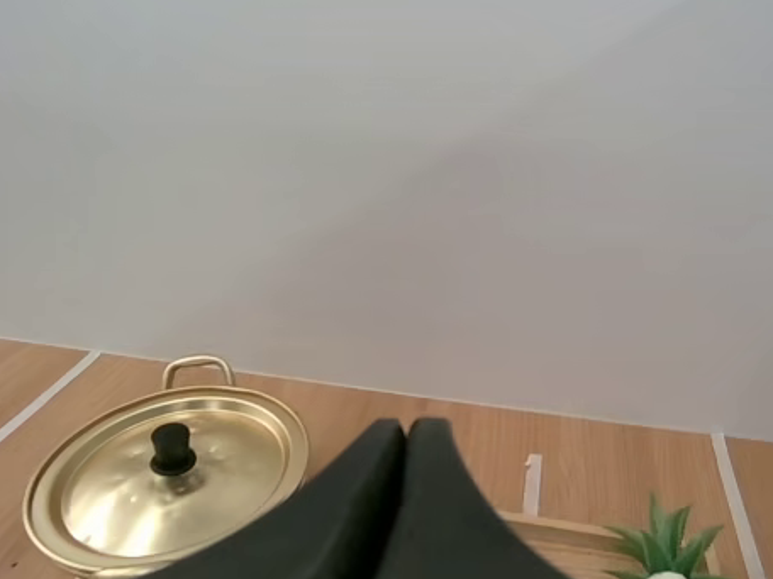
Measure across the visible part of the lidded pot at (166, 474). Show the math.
Physical size: about 17.0 cm
Edges: (51, 559), (273, 398)
Size in the image = sqrt((273 - 51)^2 + (559 - 398)^2) = 274 px
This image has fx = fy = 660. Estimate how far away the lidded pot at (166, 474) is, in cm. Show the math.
Depth = focal length * physical size / size in the image = 660 * 17.0 / 274 = 40.9 cm
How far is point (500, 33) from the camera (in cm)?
47.7
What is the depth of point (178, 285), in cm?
61.9
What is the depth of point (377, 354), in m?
0.622
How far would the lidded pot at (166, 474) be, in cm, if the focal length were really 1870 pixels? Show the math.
Depth = focal length * physical size / size in the image = 1870 * 17.0 / 274 = 116.0 cm
